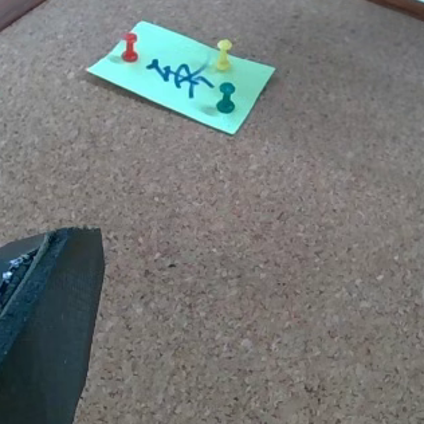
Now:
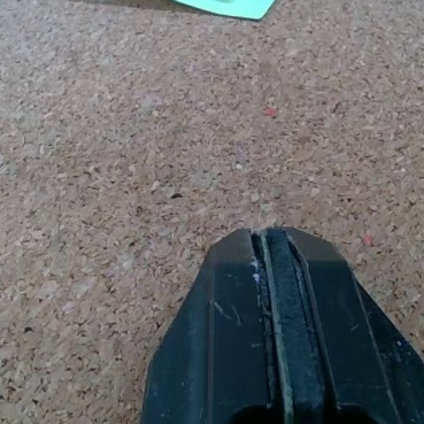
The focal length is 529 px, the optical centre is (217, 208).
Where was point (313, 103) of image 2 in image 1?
[265, 210]
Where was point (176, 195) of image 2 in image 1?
[171, 265]
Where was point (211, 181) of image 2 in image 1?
[195, 258]
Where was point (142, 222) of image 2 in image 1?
[149, 281]
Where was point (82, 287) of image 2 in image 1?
[109, 324]
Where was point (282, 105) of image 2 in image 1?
[244, 207]
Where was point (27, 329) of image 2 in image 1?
hidden
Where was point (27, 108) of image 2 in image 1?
[59, 177]
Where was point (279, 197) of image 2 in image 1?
[240, 276]
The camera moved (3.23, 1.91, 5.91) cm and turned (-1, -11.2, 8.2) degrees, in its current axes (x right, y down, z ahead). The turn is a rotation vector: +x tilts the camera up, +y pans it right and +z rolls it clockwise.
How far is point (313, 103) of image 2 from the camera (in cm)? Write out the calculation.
Same point in image 1: (265, 210)
Lens distortion: small
Without the rotation = (265, 210) rotated by (1, 11.2, -8.2) degrees = (371, 186)
Shift in y = 186 − 103 = 83 px
Pixels from centre = 186 − 208 = -22 px
Depth = (focal length × move down − pixels from centre × move ahead) ÷ shift = (529 × 1.91 − (-22) × 5.91) ÷ 83 = (1010.39 − (-130.02)) ÷ 83 = 1140.41 ÷ 83 = 13.7 cm
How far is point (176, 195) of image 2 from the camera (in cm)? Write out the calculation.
Same point in image 1: (171, 265)
Lens distortion: small
Without the rotation = (171, 265) rotated by (1, 11.2, -8.2) degrees = (282, 254)
Shift in x = 282 − 176 = 106 px
Pixels from centre = 282 − 217 = 65 px
Depth = (focal length × move right − pixels from centre × move ahead) ÷ shift = (529 × 3.23 − 65 × 5.91) ÷ 106 = (1708.67 − 384.15) ÷ 106 = 1324.52 ÷ 106 = 12.5 cm
